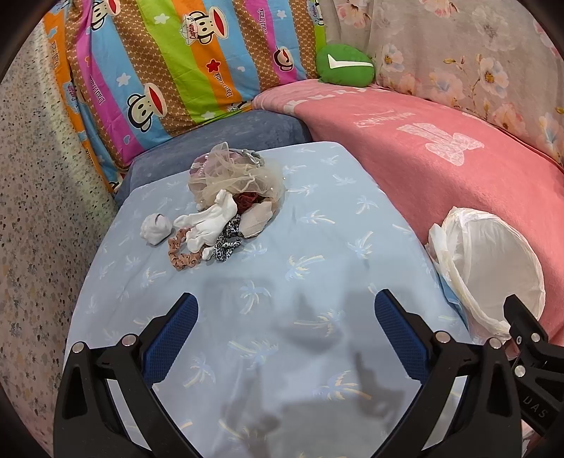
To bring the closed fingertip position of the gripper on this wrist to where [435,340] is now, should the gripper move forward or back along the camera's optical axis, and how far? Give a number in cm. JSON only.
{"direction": "back", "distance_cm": 6.9}

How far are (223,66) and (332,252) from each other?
3.255 feet

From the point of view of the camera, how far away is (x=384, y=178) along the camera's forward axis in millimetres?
528

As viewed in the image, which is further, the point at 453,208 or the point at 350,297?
the point at 453,208

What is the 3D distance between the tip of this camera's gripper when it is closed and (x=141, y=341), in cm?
8.9

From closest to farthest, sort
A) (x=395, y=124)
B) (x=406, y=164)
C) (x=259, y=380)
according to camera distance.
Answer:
1. (x=259, y=380)
2. (x=406, y=164)
3. (x=395, y=124)

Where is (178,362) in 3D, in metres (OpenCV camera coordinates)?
(-0.134, 0.164, 0.207)

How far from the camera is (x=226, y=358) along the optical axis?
0.694 ft

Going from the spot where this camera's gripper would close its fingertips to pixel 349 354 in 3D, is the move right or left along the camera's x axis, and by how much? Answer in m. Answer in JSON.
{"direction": "right", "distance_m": 0.068}

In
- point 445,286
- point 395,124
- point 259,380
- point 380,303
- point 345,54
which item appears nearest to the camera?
point 380,303

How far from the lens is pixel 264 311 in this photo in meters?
0.252

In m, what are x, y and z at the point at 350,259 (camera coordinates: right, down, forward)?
(0.087, 0.041, 0.288)

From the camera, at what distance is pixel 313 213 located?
36.5 cm

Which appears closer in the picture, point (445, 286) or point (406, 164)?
point (445, 286)

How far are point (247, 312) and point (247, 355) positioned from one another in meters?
0.057

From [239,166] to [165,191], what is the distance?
29.3 centimetres

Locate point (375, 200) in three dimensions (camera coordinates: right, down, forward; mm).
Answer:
(160, -53, 367)

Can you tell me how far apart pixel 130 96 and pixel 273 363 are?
1.053m

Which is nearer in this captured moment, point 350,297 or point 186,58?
point 350,297

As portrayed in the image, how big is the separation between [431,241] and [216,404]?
1.138 feet

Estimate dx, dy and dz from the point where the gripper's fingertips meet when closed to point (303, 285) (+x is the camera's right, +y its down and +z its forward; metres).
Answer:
(0.021, 0.036, 0.141)

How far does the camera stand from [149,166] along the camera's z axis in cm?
66.4

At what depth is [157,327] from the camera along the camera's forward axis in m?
0.074

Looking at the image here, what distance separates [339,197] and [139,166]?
79.5 cm

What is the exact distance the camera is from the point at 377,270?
0.270 metres

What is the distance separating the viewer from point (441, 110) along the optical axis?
637mm

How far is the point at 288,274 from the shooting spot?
286 mm
